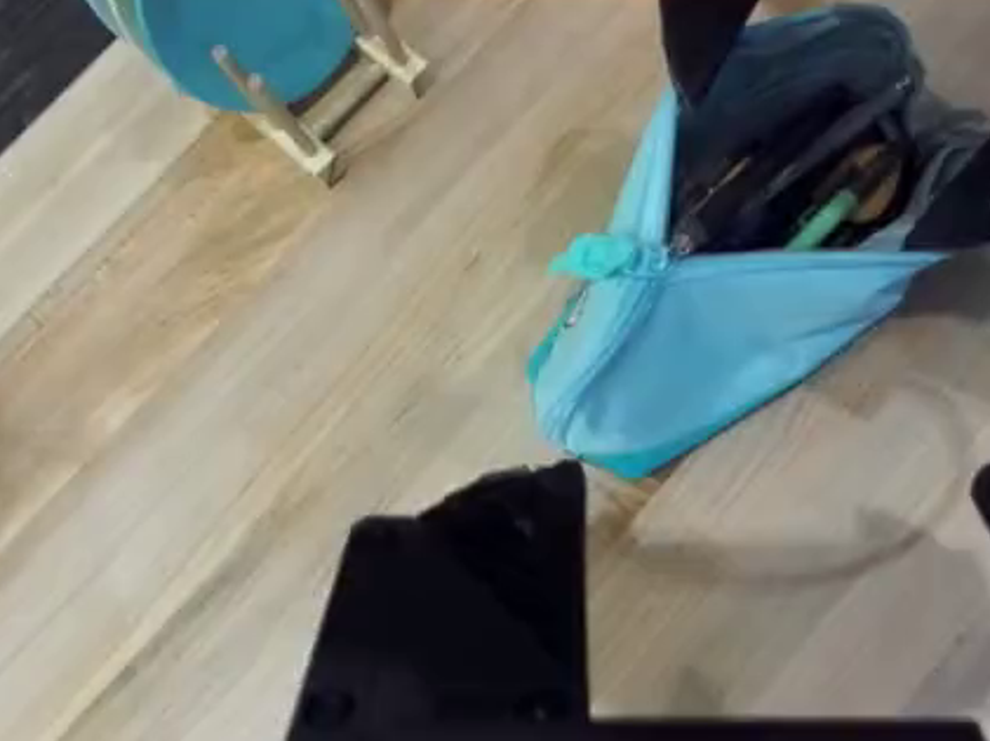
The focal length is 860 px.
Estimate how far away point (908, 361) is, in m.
0.391
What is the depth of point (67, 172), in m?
0.472
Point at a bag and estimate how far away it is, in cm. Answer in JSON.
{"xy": [692, 332], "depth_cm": 33.3}
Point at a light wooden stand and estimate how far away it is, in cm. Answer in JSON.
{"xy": [299, 132], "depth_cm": 42.1}
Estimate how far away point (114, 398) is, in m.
0.437
